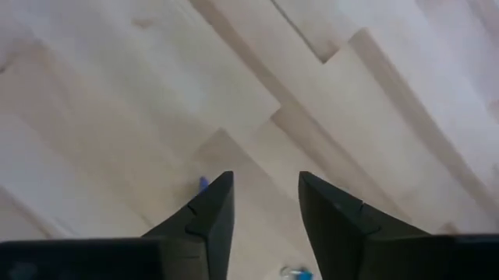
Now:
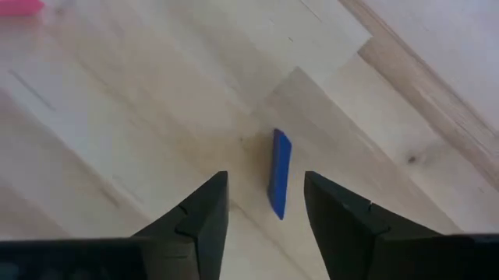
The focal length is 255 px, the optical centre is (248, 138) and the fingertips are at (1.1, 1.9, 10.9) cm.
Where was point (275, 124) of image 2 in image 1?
[202, 173]
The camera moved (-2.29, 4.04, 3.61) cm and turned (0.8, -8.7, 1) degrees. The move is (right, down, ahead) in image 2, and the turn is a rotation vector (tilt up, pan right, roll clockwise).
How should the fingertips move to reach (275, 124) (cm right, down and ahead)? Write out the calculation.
Same point in image 1: (202, 173)
Lens distortion: small
With the camera's turn undone = (202, 173) rotated by (-0.8, 8.7, -1) degrees = (242, 177)
Parallax in y = 177 - 124 = 53 px
Pixels from centre = 177 - 138 = 39 px
Depth = (focal length × move down - pixels from centre × move ahead) / parallax = (255 × 4.04 - 39 × 3.61) / 53 = (1030.2 - 140.79) / 53 = 889.41 / 53 = 16.8 cm
Right of the camera = (x - centre x) × depth / focal length = (275 - 248) × 16.8 / 255 = 1.8 cm
Down from the camera = (y - centre y) × depth / focal length = (124 - 138) × 16.8 / 255 = -0.9 cm
Offset = (right, down, depth) - fingertips = (1.8, -0.9, 16.8) - (1.1, 1.9, 10.9) = (0.7, -2.8, 5.9) cm
Is that point where the fingertips would close? no
